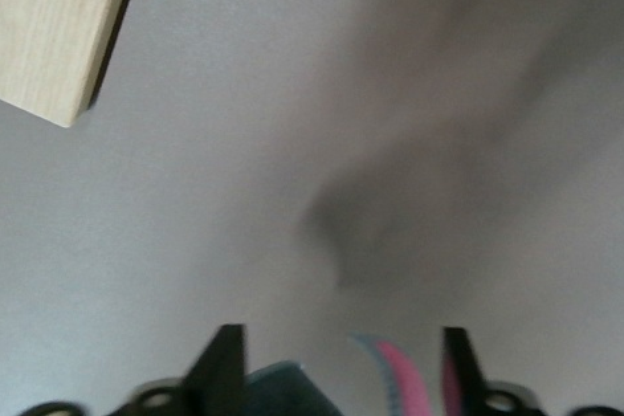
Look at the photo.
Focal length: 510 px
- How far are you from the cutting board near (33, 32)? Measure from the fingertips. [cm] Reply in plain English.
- Measured from the fingertips, the cutting board is 20.7 cm away.
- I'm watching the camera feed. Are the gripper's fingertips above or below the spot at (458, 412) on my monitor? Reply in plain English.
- The gripper's fingertips appear above the spot at (458, 412) in the image.
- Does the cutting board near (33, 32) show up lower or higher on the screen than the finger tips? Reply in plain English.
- The cutting board near (33, 32) is higher in the picture.
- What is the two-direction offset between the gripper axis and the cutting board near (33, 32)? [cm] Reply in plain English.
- In the gripper's own frame, pointing the fingers straight at the cutting board near (33, 32) calls for a shift of 15.0 cm left and 11.2 cm up.
